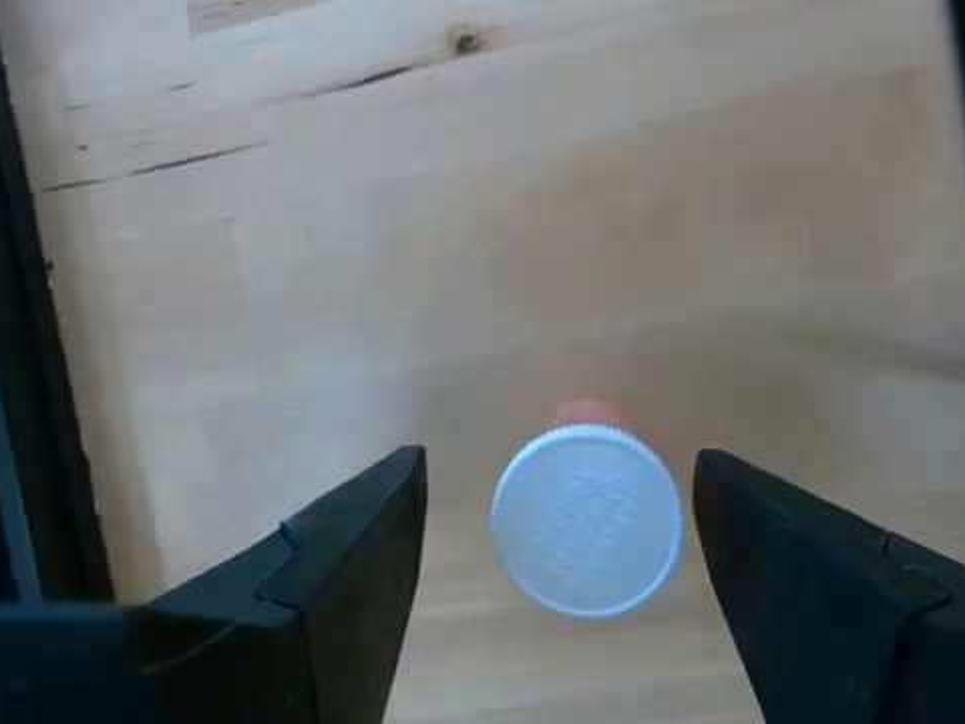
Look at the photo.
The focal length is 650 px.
1. Please work out how wide the pink bottle is. [millimetres] A rough figure will do. Just the number.
27
